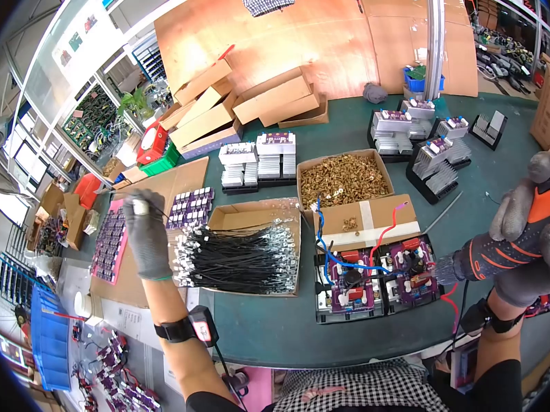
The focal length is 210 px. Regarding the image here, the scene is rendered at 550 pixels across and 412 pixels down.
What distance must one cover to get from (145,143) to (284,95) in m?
0.633

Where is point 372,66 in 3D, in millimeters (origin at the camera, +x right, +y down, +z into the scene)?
(360, -521, 604)

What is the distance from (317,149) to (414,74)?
0.462m

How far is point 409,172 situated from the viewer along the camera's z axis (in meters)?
0.447

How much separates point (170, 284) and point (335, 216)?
328 mm

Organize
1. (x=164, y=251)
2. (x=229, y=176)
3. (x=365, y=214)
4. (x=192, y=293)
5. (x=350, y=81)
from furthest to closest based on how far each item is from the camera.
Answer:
(x=350, y=81) → (x=229, y=176) → (x=192, y=293) → (x=365, y=214) → (x=164, y=251)

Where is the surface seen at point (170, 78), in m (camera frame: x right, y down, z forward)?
(-0.493, -0.585, 0.765)

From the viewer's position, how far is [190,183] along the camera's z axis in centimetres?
69.4

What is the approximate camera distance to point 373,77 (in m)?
0.628

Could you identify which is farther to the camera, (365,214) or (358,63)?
(358,63)

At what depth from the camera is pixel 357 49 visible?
0.580 metres

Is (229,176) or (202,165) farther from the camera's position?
(202,165)

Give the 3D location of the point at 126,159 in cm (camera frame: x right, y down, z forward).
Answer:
(-66.9, -20.1, 76.3)

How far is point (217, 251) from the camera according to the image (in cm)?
48.1

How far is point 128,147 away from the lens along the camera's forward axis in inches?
29.37

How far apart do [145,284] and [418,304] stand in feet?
1.396

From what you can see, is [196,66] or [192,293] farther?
[196,66]

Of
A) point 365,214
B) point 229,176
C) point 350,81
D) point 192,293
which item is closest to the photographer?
point 365,214

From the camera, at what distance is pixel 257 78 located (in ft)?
2.382

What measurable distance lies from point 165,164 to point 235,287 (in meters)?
0.592

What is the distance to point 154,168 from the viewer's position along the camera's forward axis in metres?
0.780

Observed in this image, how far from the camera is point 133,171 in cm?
80.4

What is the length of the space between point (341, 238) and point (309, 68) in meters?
0.647
